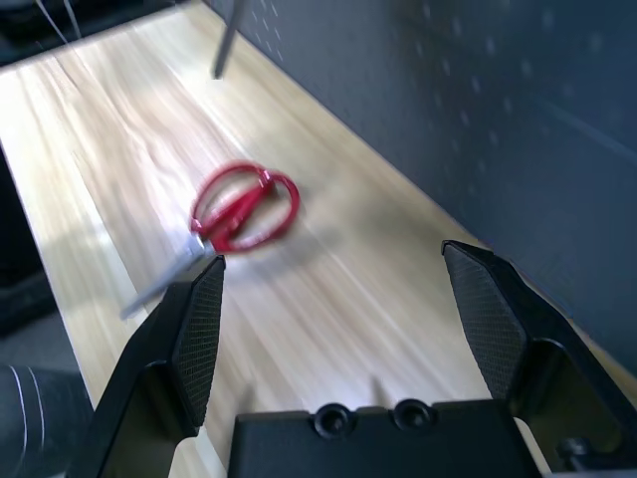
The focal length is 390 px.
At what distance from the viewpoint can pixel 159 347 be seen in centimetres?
8.3

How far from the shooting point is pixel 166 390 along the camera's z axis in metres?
0.084

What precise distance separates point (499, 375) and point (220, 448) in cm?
20.4

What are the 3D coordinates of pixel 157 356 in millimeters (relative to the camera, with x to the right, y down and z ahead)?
(-32, 24, 80)

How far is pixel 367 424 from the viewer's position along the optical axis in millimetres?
64

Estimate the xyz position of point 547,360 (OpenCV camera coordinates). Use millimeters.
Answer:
(48, 25, 79)

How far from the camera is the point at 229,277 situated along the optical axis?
0.996 ft

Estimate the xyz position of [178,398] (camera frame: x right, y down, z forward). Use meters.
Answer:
(-0.030, 0.035, 0.086)

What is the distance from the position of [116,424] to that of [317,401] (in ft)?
0.675

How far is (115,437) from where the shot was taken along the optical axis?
66 mm

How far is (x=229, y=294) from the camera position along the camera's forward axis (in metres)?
0.295

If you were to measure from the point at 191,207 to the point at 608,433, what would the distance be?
31.9 cm

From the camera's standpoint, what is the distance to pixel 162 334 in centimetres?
8.6

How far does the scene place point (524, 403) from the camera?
87mm

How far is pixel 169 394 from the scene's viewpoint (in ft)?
0.277
